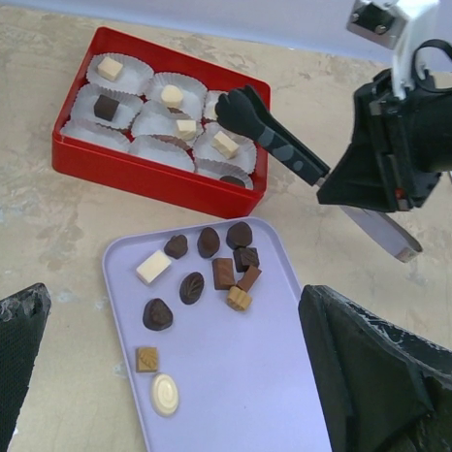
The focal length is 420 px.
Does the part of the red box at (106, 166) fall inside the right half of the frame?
no
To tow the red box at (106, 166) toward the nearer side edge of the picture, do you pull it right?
no
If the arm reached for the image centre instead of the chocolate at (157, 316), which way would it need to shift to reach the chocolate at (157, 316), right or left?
left
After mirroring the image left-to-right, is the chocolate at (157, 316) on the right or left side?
right
